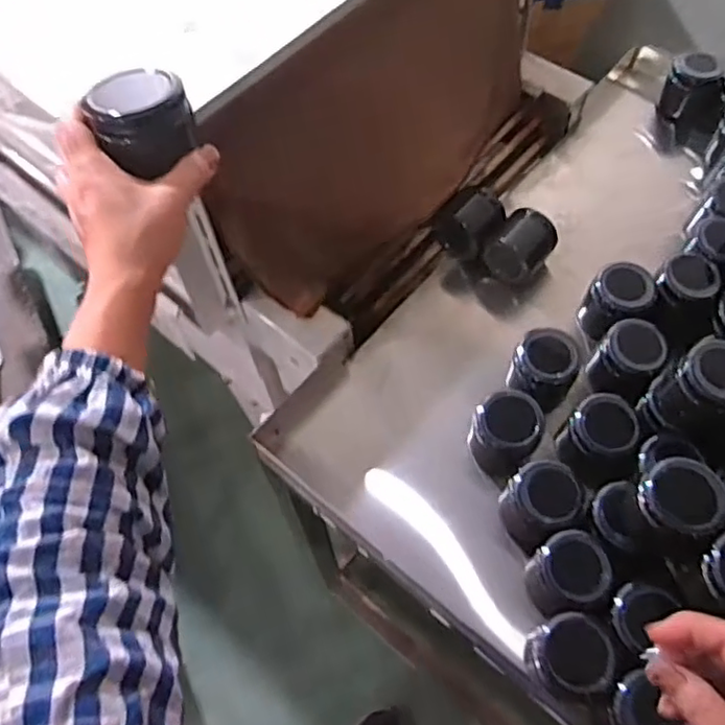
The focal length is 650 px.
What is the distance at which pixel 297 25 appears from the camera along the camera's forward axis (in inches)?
25.18

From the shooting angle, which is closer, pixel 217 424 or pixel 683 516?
pixel 683 516

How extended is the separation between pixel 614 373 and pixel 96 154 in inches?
20.59

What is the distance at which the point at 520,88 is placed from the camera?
920mm

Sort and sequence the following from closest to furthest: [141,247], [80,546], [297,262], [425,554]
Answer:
[80,546]
[141,247]
[297,262]
[425,554]

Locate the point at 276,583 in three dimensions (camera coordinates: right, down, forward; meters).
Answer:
(-0.185, 0.475, 1.387)

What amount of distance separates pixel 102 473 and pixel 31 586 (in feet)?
0.207

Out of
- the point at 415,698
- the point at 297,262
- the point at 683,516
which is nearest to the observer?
the point at 683,516

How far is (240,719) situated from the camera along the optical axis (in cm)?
130.8

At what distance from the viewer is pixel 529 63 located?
93.8 centimetres

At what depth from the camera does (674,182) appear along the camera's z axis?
0.953m

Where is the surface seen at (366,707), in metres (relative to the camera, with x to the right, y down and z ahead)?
(0.007, 0.690, 1.290)

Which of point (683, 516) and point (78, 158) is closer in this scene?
point (78, 158)

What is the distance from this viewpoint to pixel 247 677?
4.400 feet

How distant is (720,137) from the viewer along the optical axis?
848 millimetres

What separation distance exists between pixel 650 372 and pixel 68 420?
1.801 ft

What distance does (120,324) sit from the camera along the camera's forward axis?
374mm

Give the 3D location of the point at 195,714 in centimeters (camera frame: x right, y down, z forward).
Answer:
(-33.6, 70.8, 130.0)

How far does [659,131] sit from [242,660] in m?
1.253

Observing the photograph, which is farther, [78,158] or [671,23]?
[671,23]

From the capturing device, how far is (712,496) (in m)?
0.520

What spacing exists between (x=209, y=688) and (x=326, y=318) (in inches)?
38.22

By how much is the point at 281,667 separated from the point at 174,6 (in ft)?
3.974
